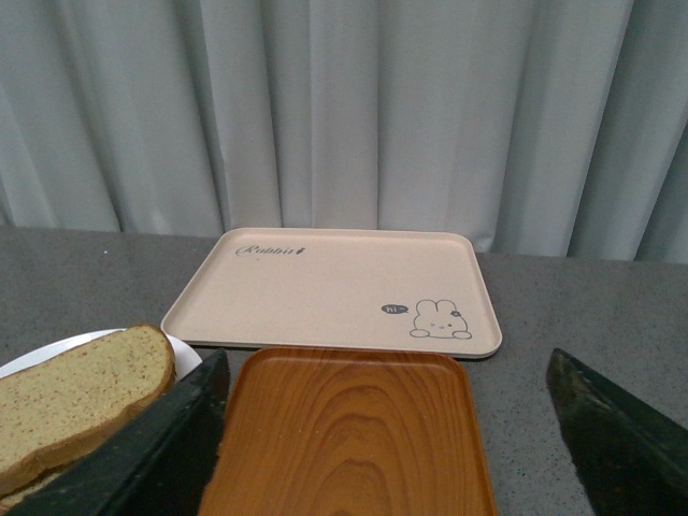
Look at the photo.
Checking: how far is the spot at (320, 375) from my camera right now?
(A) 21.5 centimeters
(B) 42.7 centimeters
(B) 42.7 centimeters
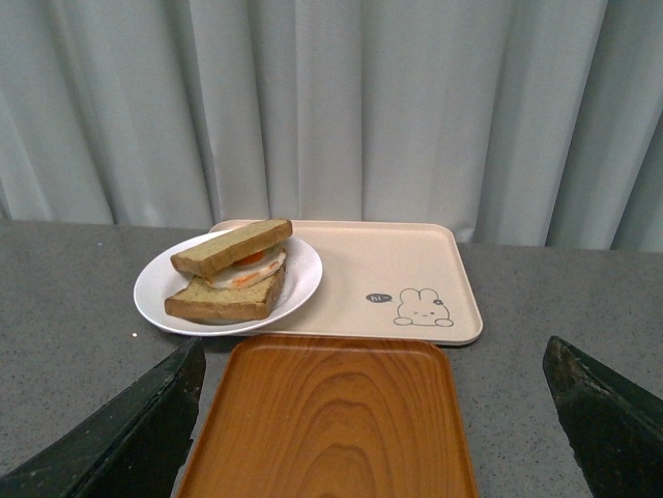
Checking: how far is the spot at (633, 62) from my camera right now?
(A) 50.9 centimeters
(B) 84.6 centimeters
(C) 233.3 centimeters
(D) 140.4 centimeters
(A) 50.9 centimeters
